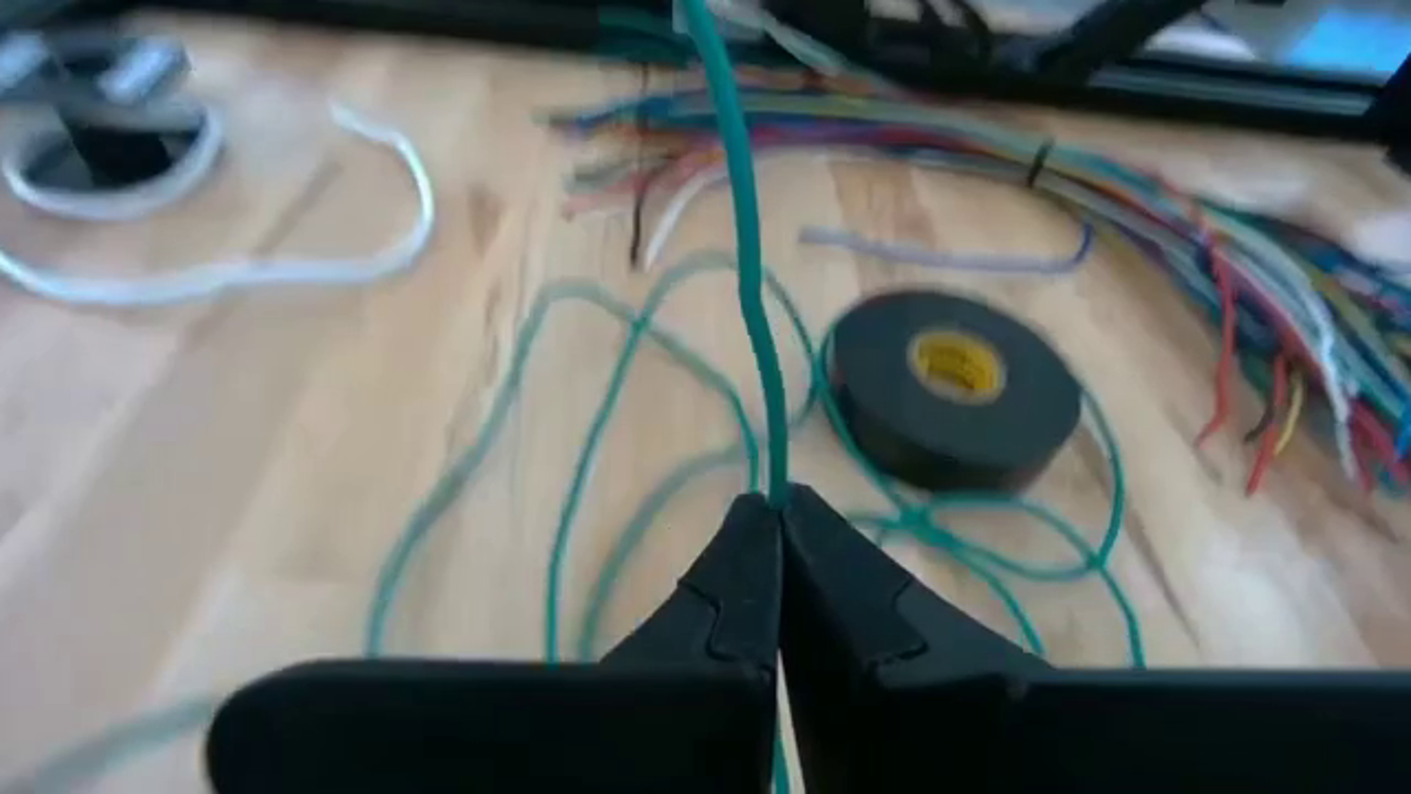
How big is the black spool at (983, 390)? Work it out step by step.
True span ≈ 7.6 cm
Opposite edges: (832, 390), (1079, 390)
Span in pixels = 1079 − 832 = 247 px
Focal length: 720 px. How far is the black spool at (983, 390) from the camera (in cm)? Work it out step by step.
Depth = focal length × true span / span in pixels = 720 × 7.6 / 247 = 22.2 cm
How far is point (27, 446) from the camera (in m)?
0.185
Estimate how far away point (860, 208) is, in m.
0.312
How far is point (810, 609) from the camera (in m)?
0.079
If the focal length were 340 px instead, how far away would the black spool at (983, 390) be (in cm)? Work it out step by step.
Depth = focal length × true span / span in pixels = 340 × 7.6 / 247 = 10.5 cm
